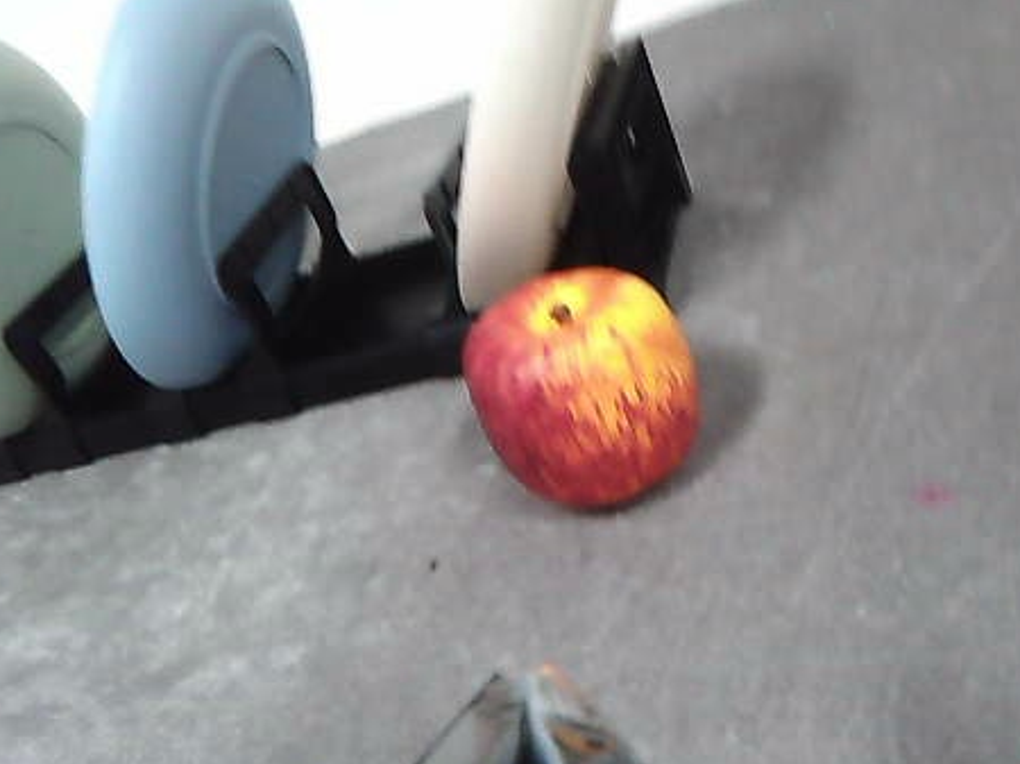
Prompt: Does the apple stretch wider than 5 centimetres?
A: Yes
B: No
Response: A

